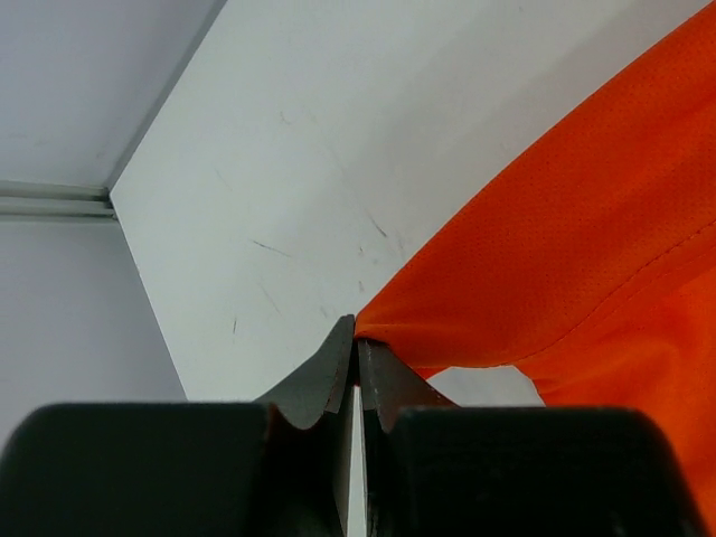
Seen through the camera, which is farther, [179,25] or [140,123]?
[140,123]

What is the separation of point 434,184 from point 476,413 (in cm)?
22.1

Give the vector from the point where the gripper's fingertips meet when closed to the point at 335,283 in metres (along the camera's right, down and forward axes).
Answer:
(-0.015, -0.012, 0.141)

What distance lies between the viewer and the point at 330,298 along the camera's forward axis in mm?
294

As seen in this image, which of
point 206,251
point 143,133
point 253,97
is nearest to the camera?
point 253,97

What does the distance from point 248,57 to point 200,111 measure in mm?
68

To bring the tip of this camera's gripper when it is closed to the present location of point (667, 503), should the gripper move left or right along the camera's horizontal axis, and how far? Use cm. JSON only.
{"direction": "right", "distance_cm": 2.2}

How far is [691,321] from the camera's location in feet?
0.553

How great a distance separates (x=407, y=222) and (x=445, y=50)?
9.4 centimetres

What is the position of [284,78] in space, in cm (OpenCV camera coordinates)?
(-5.3, -13.7, 30.5)

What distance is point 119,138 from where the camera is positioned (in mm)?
444

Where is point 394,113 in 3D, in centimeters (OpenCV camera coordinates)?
(2.0, -9.4, 25.5)

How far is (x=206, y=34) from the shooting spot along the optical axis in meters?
0.361

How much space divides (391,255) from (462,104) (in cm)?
9.2

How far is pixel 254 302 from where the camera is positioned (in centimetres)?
34.0

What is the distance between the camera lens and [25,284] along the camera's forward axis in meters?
0.413

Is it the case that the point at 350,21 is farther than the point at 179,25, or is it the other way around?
the point at 179,25

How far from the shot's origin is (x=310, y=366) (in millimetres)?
99

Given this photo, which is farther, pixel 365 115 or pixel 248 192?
pixel 248 192

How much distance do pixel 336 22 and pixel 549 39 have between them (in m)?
0.136

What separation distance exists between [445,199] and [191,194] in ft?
0.790

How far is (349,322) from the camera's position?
0.137 m

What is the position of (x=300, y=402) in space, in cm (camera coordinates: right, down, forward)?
(-1.1, 2.3, 7.8)

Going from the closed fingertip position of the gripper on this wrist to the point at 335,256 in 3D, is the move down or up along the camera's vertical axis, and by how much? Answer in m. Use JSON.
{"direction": "up", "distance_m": 0.029}

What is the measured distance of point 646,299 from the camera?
0.545 ft

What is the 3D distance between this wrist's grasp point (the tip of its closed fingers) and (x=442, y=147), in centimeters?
13.3

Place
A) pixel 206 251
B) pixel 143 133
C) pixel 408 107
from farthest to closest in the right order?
1. pixel 143 133
2. pixel 206 251
3. pixel 408 107
